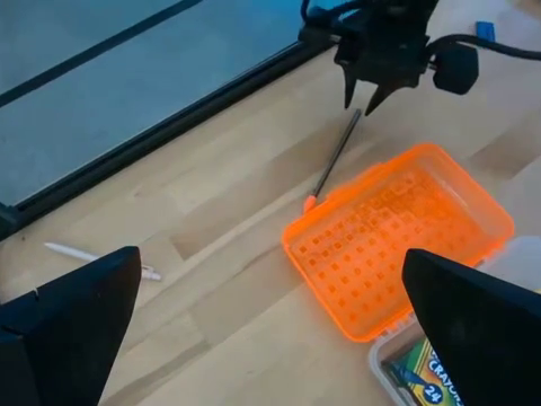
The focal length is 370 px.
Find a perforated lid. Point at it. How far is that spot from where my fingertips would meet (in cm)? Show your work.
Where the fingertips would meet: at (271, 270), depth ~ 11.0 cm
Perforated lid: at (416, 204), depth ~ 41.6 cm
Forward = object depth - fingertip depth = 41.6 - 11.0 = 30.6 cm
Right of the fingertips ~ 19.5 cm
Down from the fingertips ~ -2.1 cm
Distance = sqrt(forward**2 + right**2 + down**2) = sqrt(30.6**2 + 19.5**2 + (-2.1)**2) = 36.3 cm
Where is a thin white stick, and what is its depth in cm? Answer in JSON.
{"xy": [60, 248], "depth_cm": 41.2}
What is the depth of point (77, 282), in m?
0.081
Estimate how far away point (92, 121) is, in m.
1.500
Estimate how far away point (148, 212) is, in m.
0.431
